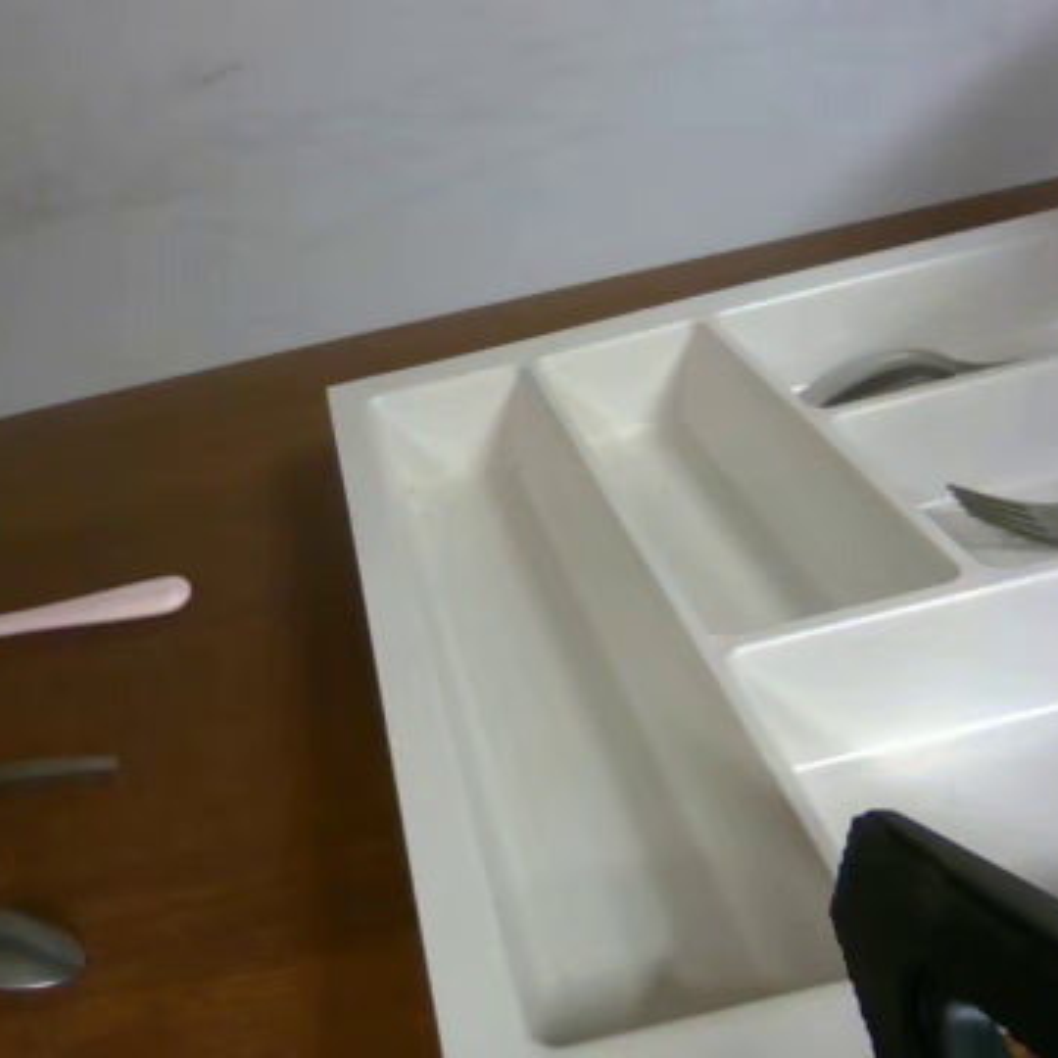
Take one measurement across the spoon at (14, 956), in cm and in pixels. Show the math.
Actual size ≈ 2.2 cm
Endpoints: (14, 912), (14, 988)
Size in pixels = 988 − 912 = 76 px
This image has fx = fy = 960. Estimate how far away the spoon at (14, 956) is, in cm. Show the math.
Depth = focal length × actual size ÷ size in pixels = 960 × 2.2 ÷ 76 = 27.8 cm
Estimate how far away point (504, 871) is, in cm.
28.1
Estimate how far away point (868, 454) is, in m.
0.361
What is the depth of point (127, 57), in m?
0.516
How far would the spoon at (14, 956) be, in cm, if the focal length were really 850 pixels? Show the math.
Depth = focal length × actual size ÷ size in pixels = 850 × 2.2 ÷ 76 = 24.6 cm
